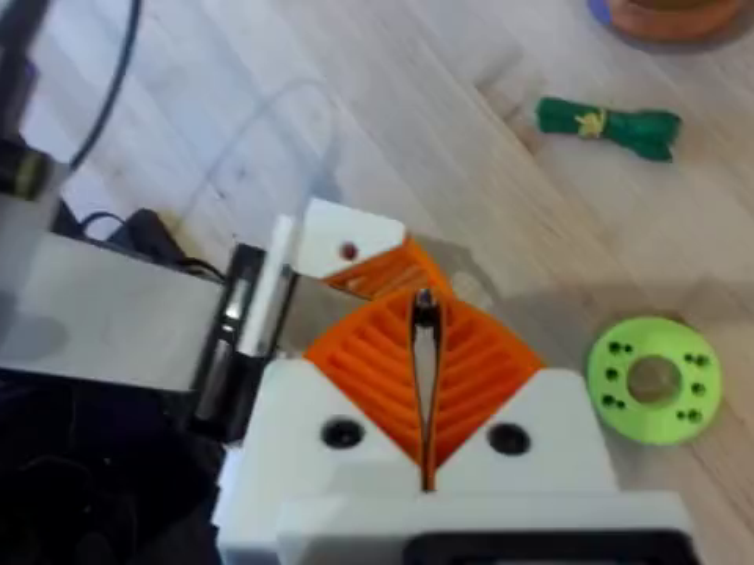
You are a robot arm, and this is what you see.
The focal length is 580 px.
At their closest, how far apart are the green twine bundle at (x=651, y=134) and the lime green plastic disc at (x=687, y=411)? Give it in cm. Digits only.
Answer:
11.3
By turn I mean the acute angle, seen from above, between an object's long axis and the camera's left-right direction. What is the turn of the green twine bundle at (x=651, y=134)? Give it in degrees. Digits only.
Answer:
10
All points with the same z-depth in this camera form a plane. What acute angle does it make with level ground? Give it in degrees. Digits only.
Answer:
16
